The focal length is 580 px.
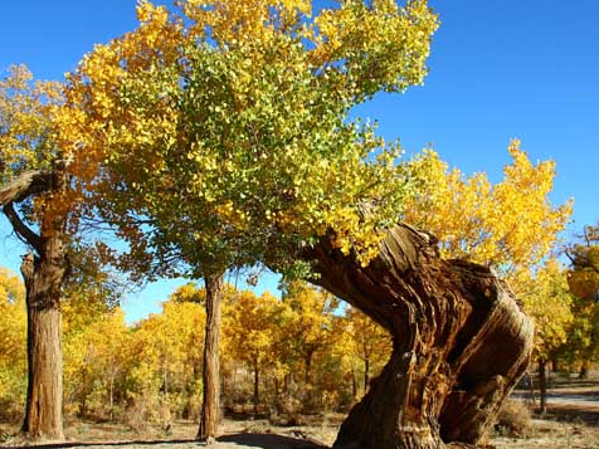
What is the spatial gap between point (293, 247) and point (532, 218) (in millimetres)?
8361

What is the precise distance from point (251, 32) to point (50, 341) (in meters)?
9.35

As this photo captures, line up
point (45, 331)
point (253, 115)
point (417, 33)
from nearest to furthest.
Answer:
1. point (253, 115)
2. point (417, 33)
3. point (45, 331)

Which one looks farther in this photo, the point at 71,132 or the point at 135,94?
the point at 71,132

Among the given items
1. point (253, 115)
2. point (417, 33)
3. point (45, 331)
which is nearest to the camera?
point (253, 115)

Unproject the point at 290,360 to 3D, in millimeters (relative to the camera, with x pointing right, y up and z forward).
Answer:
(-501, -7404, 31787)

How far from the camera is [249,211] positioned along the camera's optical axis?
28.6ft

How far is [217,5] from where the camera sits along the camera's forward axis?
11.2m

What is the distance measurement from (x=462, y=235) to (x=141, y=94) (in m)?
9.39

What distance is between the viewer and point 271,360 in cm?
3153

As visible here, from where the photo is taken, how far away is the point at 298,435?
13728 mm

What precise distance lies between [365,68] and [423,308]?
4466 millimetres

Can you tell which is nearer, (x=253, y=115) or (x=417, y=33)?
(x=253, y=115)

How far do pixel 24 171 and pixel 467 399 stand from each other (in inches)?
461

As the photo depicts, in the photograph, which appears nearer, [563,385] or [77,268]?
[77,268]

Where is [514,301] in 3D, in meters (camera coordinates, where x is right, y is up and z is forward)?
(4.08, -1.46, 10.90)

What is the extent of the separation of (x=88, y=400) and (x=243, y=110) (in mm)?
27728

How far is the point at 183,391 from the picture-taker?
31.5m

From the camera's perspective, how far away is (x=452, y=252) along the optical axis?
15.2 m

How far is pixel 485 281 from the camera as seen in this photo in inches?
422

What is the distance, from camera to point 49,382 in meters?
15.0

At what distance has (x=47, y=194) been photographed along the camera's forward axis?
48.2 ft

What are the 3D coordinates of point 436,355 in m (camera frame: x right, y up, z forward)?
(2.54, -2.44, 10.72)
